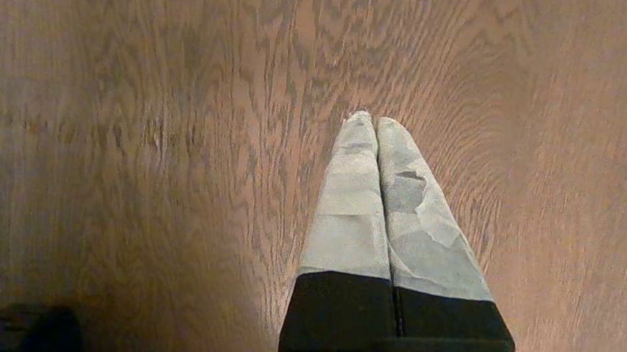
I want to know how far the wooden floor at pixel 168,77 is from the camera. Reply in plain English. The wooden floor at pixel 168,77 sits 53.0 cm from the camera.
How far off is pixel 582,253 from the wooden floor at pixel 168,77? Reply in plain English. A string stretched from the wooden floor at pixel 168,77 to pixel 582,253 would measure 58.9 cm.
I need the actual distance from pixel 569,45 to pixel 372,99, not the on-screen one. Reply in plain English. Straight-line distance, pixel 569,45 to pixel 372,99: 25.2 cm.
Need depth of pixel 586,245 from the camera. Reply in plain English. Pixel 586,245 has a depth from the camera of 57.1 cm.
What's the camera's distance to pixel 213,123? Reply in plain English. By my estimate, pixel 213,123 is 54.2 cm from the camera.
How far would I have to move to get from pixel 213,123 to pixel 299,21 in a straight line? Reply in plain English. A string stretched from pixel 213,123 to pixel 299,21 would measure 16.3 cm.
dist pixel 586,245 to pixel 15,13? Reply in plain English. The straight-line distance between pixel 586,245 and pixel 15,13 is 78.1 cm.
